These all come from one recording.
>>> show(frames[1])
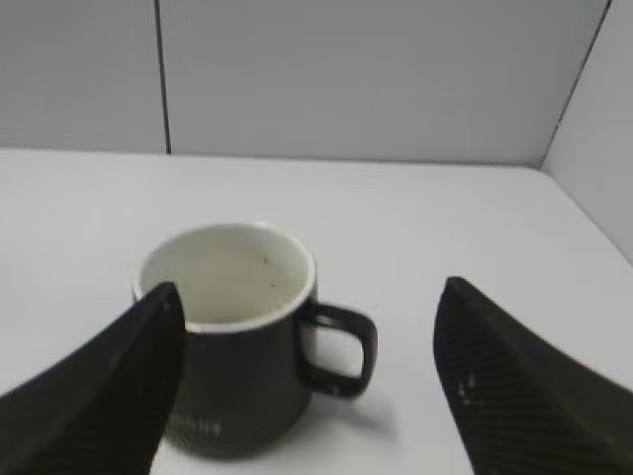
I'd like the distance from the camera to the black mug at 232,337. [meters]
0.188 m

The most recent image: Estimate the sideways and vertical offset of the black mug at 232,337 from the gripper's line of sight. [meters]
left by 0.030 m and down by 0.046 m

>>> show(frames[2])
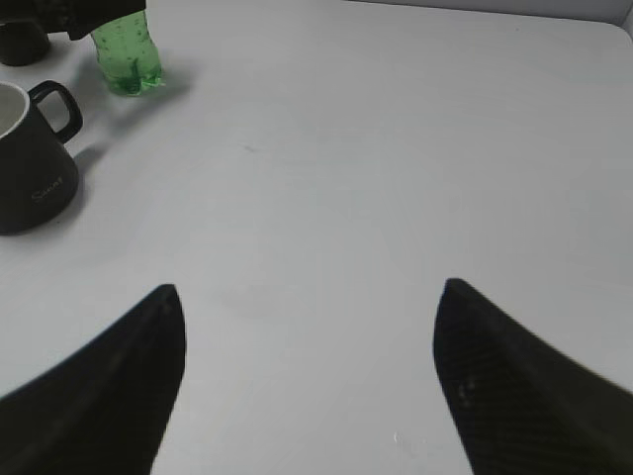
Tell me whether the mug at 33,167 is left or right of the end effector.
left

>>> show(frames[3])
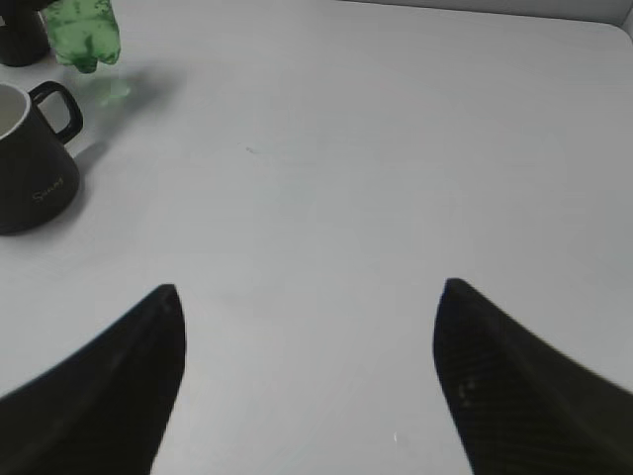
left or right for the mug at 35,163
left

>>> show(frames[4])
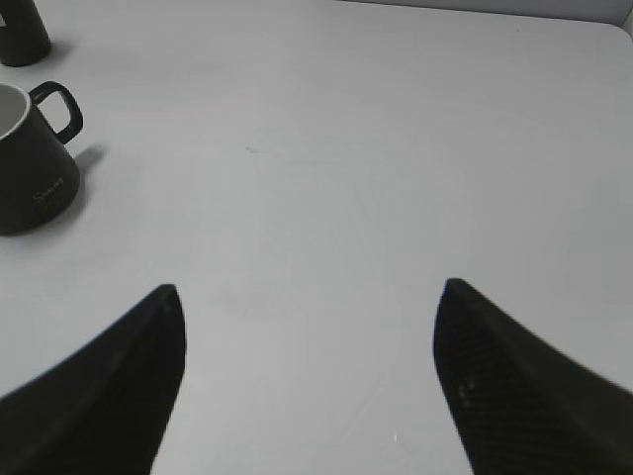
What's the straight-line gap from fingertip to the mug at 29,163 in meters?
0.329 m

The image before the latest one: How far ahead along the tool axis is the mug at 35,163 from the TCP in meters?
0.258 m

